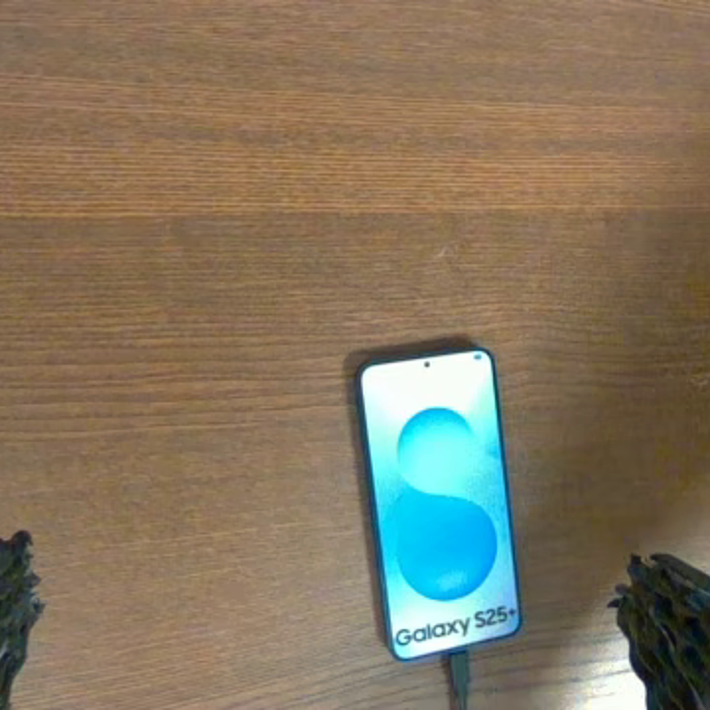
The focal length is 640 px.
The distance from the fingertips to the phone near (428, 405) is 24.0 cm.
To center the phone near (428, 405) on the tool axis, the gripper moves 4.6 cm right and 9.6 cm down.
